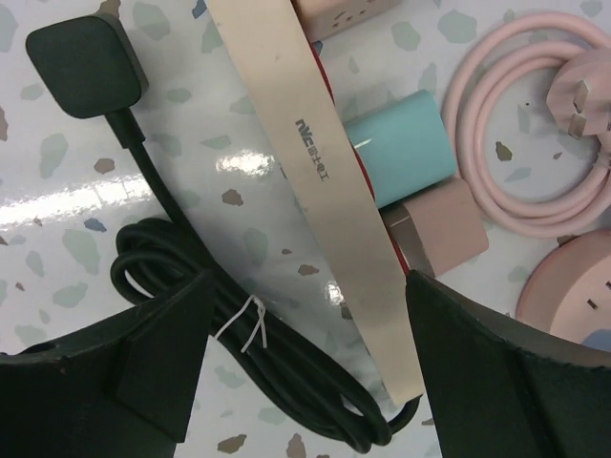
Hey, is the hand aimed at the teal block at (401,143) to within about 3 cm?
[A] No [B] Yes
A
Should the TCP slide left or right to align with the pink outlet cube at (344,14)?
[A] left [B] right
B
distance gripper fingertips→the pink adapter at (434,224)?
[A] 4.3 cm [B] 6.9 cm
B
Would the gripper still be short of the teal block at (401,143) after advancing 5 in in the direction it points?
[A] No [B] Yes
A
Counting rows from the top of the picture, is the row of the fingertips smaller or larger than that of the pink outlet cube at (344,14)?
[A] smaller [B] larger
B
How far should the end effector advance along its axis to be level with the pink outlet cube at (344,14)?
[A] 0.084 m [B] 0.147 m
A
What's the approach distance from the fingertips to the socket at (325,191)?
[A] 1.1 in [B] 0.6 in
A
